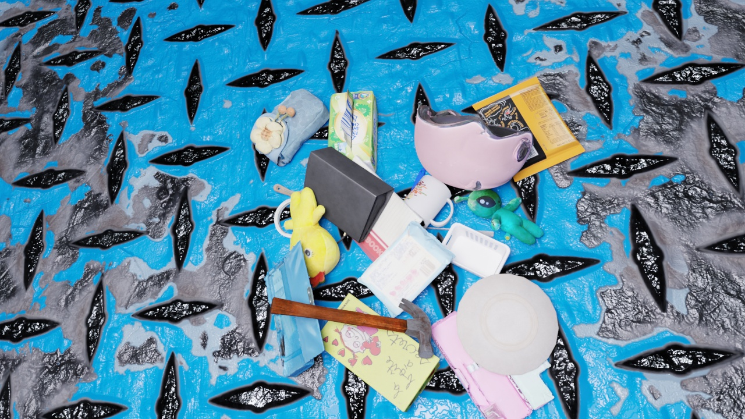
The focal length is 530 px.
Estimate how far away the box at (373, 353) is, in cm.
103.8
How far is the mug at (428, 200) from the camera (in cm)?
113.3
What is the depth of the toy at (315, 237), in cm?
113.4
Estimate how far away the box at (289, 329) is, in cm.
107.0
